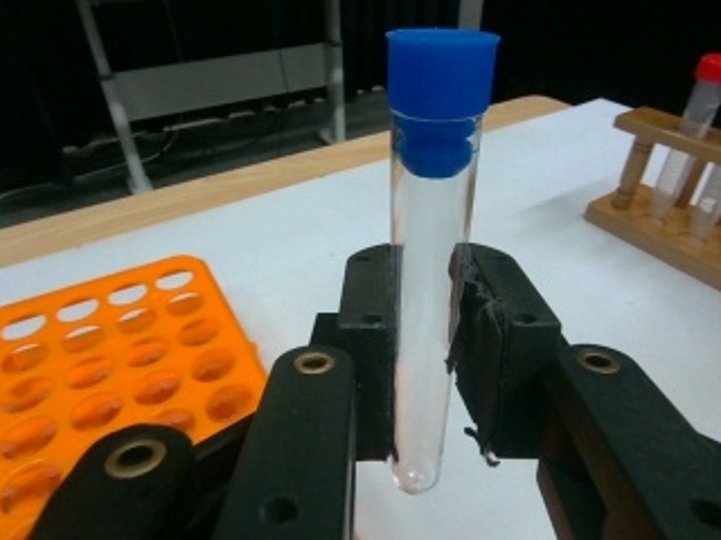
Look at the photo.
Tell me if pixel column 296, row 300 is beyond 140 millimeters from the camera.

yes

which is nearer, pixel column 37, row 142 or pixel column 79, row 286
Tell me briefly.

Pixel column 79, row 286 sits closer.

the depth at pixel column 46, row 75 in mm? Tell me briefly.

It's roughly 1740 millimeters from the lens.

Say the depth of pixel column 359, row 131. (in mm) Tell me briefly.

Roughly 2084 millimeters from the viewpoint.

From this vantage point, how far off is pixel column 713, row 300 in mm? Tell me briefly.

Approximately 304 millimeters.

